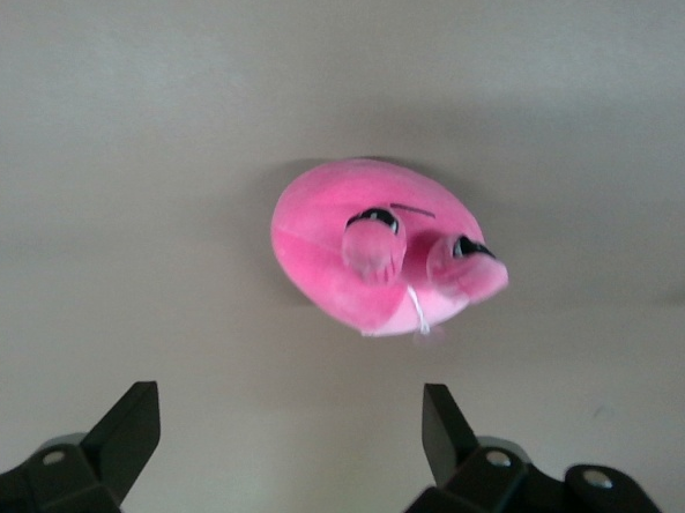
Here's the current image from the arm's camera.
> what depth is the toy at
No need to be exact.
28 cm
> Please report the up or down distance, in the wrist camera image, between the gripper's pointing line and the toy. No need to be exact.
Up by 5 cm
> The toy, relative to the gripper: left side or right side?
Right
